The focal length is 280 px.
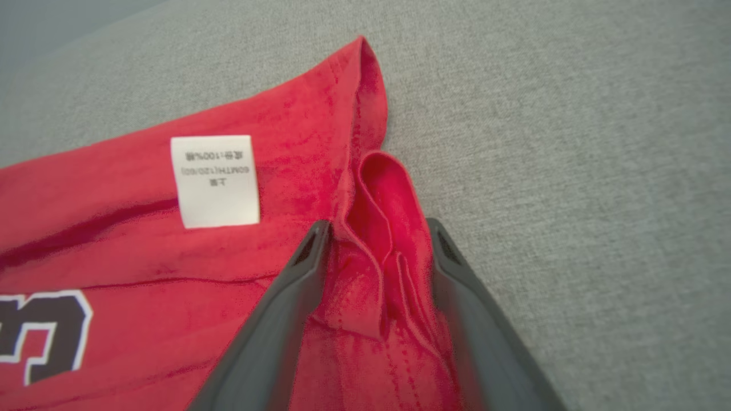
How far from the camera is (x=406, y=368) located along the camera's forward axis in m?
0.081

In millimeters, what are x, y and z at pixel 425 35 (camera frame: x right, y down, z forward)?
(30, -86, 142)

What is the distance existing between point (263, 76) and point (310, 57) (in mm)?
28

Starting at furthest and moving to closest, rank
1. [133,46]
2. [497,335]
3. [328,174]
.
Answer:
[133,46] → [328,174] → [497,335]

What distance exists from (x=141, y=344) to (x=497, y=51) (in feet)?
0.616

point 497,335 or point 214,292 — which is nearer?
point 497,335

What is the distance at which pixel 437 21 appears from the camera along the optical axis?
0.145m

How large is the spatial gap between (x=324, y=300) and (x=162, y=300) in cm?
6.5

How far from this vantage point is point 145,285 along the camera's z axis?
109mm

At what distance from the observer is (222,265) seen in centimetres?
10.4

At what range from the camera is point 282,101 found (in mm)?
127

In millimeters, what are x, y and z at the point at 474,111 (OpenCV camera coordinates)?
(45, -38, 115)

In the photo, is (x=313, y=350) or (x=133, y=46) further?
(x=133, y=46)

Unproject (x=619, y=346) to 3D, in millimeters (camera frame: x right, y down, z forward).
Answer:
(71, 40, 76)

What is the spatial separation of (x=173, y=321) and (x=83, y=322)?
0.146 ft

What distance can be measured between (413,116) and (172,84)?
0.490 ft

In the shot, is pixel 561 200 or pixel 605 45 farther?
pixel 605 45

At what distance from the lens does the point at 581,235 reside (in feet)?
0.291

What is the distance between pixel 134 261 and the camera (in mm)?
109

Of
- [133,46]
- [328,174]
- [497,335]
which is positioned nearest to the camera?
[497,335]

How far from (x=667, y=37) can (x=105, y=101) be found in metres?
0.309

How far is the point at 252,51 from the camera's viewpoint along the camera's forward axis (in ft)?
0.543

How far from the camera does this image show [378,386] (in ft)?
0.260
